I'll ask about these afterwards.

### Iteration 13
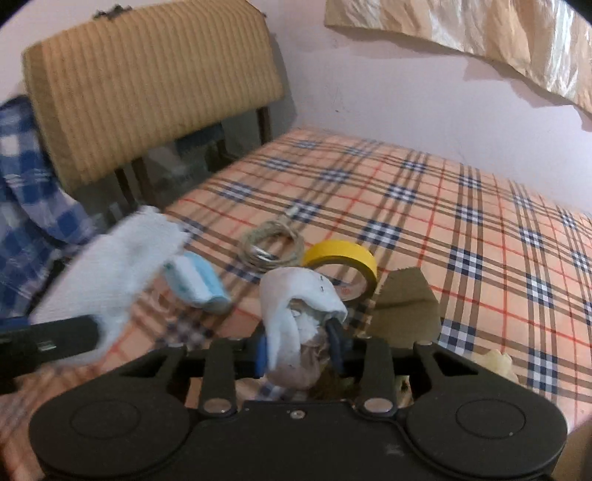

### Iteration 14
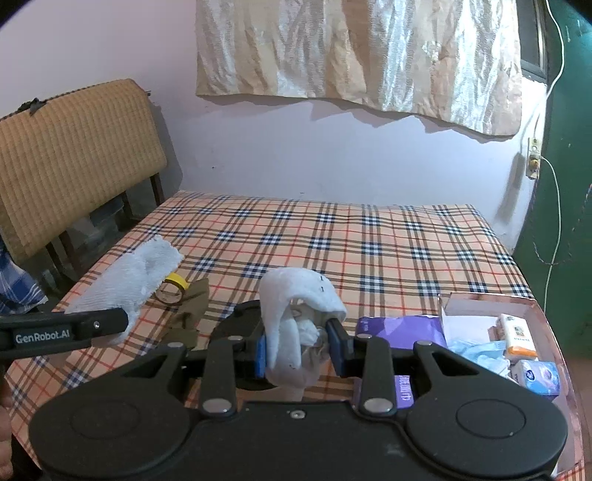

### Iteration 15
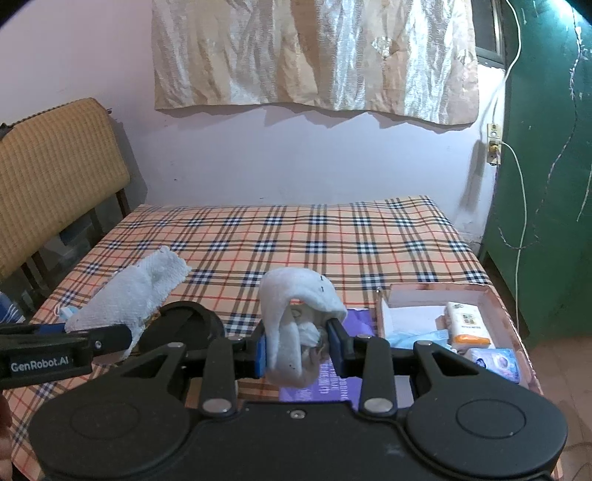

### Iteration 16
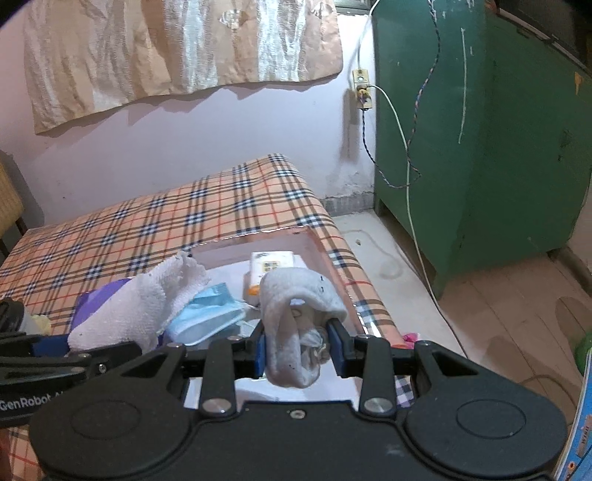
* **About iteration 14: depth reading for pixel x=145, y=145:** 89.6 centimeters
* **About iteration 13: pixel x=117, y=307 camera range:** 12.8 centimeters
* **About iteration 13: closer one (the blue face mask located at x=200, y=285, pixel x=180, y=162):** the blue face mask located at x=200, y=285
